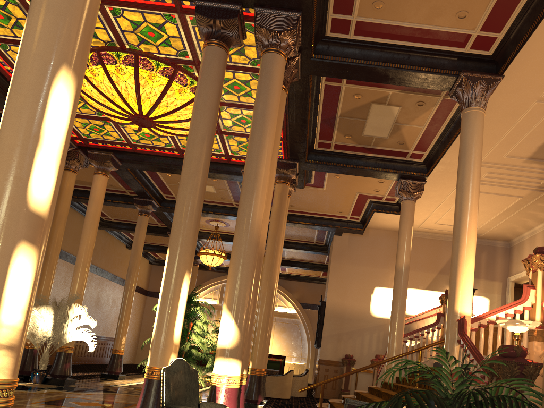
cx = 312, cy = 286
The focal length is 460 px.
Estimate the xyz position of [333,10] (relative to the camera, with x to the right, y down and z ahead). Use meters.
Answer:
(0.30, -3.99, 6.67)

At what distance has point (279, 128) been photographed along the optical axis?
282 inches

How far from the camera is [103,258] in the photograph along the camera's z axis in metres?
21.2

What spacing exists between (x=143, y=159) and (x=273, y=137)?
739cm

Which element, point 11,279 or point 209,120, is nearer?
point 11,279

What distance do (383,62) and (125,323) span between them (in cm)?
1120

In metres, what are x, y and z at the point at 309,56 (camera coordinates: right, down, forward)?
(-0.03, -3.62, 7.26)

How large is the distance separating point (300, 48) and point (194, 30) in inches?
70.2

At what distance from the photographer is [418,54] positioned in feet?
23.9

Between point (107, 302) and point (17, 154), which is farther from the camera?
point (107, 302)

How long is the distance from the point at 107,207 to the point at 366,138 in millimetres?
11888

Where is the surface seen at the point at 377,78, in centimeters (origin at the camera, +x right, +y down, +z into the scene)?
(109, -343, 763)

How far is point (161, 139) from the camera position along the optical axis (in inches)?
451

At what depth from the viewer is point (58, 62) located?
2.62m

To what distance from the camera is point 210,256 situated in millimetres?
17663

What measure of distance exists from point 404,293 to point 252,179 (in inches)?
240

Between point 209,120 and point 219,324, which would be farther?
point 219,324

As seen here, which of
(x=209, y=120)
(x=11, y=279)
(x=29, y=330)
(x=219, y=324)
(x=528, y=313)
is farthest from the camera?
(x=219, y=324)

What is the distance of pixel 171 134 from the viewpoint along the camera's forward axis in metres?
9.99

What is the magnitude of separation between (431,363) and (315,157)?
18.6 ft

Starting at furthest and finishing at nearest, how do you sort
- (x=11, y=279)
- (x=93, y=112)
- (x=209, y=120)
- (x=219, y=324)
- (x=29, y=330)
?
1. (x=219, y=324)
2. (x=29, y=330)
3. (x=93, y=112)
4. (x=209, y=120)
5. (x=11, y=279)

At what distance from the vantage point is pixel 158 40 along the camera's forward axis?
773 centimetres

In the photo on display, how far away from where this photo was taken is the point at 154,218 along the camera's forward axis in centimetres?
1861
